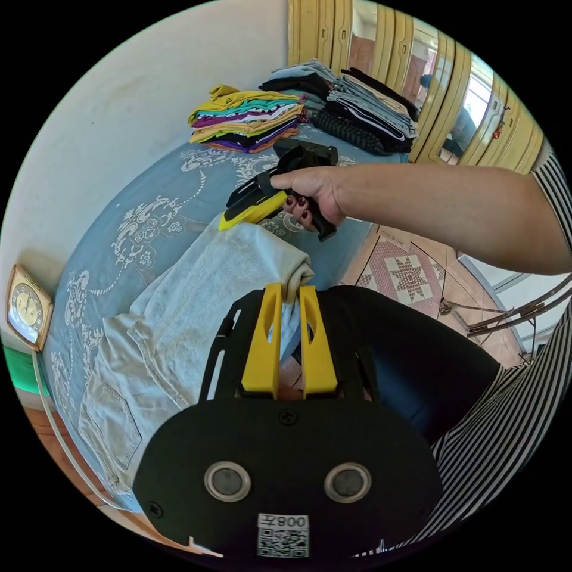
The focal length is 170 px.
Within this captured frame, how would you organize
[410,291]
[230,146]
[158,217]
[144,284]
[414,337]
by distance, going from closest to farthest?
[414,337] → [144,284] → [158,217] → [230,146] → [410,291]

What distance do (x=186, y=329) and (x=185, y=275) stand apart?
12.0cm

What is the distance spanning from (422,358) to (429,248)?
1.648m

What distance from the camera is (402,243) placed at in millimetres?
1235

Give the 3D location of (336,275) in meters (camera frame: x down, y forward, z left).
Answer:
(-0.041, 0.395, -0.115)

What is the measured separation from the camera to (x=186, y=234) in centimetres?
43.4

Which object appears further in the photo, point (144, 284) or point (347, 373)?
point (144, 284)

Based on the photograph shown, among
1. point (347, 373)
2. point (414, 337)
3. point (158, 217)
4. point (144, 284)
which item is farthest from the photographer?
point (158, 217)

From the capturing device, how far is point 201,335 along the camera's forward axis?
0.977 feet

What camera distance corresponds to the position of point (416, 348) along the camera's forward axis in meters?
0.229

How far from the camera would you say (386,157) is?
62.3 centimetres

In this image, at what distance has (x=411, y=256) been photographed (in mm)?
1204

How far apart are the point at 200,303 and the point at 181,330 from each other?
0.240 ft

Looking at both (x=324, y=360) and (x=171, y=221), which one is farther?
(x=171, y=221)

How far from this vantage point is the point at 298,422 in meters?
0.046

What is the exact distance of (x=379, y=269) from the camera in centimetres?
113.9

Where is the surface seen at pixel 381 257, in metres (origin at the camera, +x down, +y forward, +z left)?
(-0.269, 1.173, -0.716)

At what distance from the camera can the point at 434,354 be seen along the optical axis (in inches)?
8.23

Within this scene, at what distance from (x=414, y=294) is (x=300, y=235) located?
118.2cm

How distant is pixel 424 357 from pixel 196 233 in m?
0.615

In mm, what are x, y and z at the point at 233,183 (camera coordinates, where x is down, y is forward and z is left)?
(-388, 510, 199)

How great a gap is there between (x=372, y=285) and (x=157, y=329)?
1192 millimetres

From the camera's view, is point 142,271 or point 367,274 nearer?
point 142,271
